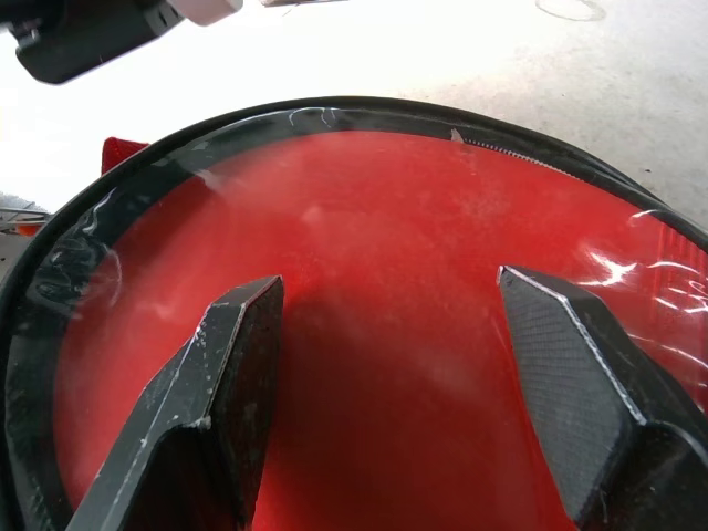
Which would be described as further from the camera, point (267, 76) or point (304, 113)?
point (267, 76)

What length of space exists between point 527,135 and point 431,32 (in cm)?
12.1

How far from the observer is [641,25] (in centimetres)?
25.9

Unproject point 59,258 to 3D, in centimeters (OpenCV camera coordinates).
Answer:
(-7.8, -0.2, 11.5)

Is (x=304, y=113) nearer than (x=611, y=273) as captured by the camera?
No

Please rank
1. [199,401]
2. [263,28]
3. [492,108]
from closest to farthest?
[199,401]
[492,108]
[263,28]

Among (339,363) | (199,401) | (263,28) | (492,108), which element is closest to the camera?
(199,401)

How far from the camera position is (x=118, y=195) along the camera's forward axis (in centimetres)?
13.1

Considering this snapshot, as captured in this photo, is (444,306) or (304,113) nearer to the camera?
(444,306)

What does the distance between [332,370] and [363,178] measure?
6.9 cm

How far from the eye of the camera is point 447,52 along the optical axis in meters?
0.23

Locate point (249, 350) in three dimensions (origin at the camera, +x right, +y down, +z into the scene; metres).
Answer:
(-0.017, 0.014, 0.072)

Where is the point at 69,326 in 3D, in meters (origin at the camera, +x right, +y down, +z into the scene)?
(-0.070, 0.015, 0.107)

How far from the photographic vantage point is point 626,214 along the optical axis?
0.13m

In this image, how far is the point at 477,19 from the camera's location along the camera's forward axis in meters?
0.26

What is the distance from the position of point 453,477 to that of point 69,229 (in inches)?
4.59

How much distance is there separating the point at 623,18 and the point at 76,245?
31.8cm

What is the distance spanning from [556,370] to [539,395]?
11mm

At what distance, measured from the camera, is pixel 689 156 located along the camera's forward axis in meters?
0.18

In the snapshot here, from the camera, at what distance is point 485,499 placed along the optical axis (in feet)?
0.28

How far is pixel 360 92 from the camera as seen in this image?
0.20 metres

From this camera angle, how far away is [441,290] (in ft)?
0.39

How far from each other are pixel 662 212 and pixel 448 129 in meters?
0.07
